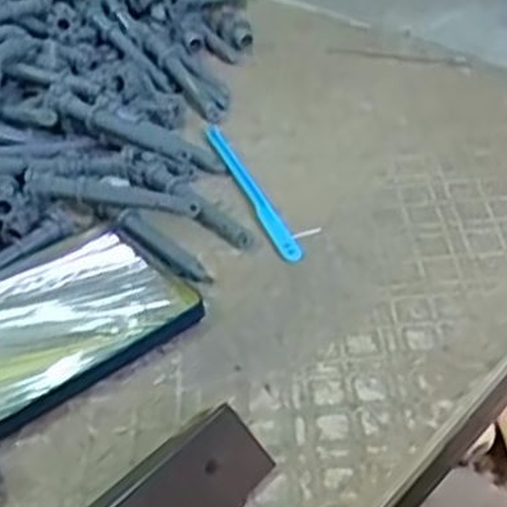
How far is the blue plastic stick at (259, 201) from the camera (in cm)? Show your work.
Opposite edges: (209, 125), (297, 262)
Actual span ≈ 10.0 cm
Apparent span = √((297 − 209)² + (262 − 125)²) = 163 px
Focal length ≈ 880 px
Depth = focal length × actual span ÷ apparent span = 880 × 10.0 ÷ 163 = 54.0 cm
